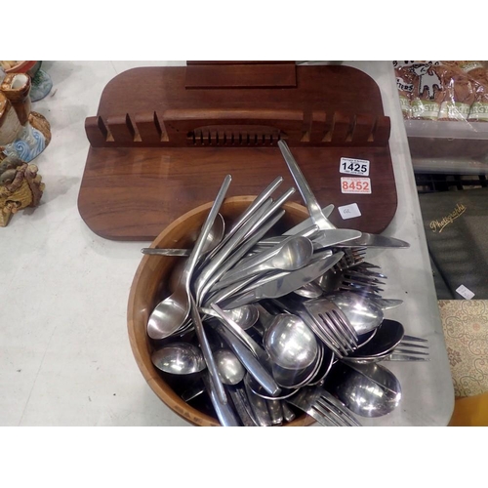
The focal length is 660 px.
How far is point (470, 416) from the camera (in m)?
0.812
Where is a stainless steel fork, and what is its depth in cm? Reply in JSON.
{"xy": [322, 407], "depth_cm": 64.2}
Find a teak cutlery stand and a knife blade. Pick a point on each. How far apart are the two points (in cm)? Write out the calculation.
Teak cutlery stand: pixel (233, 138), depth ≈ 88.3 cm
Knife blade: pixel (287, 281), depth ≈ 66.6 cm
Gap in the image plane ≈ 18.8 cm
Depth gap = 88.3 - 66.6 = 21.7 cm
Distance = √(gap in the image plane² + depth gap²) = √(18.8² + 21.7²) = 28.7 cm
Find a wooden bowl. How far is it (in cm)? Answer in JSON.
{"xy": [157, 290], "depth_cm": 71.9}
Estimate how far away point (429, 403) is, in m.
0.740
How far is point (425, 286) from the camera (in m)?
0.812
